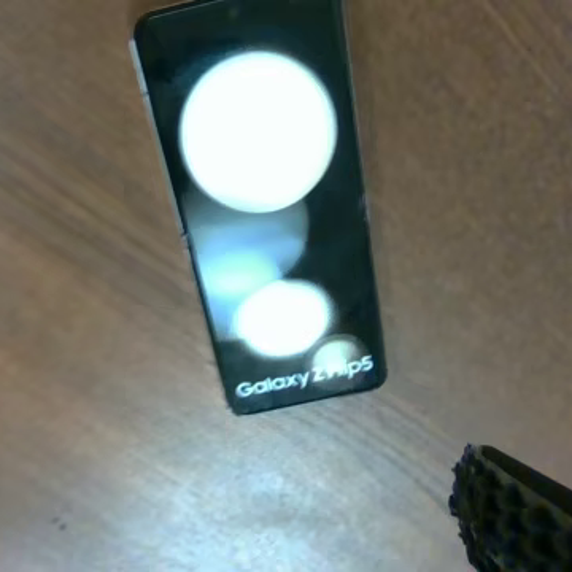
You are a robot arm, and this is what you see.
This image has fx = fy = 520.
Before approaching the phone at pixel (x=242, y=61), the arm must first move 0.01 m to the right and 0.06 m up.
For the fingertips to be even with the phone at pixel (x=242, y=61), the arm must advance 0.13 m.
